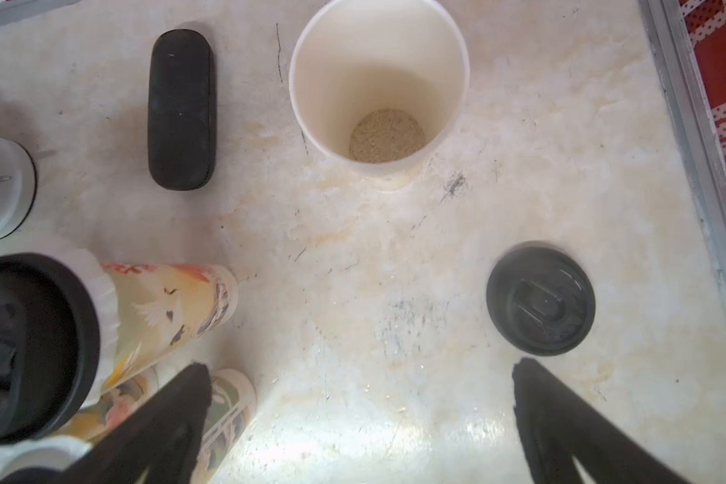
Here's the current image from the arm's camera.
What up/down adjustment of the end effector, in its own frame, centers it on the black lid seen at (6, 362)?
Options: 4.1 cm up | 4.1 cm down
4.1 cm down
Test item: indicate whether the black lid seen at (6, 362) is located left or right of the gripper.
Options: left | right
left
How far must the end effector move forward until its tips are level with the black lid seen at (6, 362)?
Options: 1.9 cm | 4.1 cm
4.1 cm
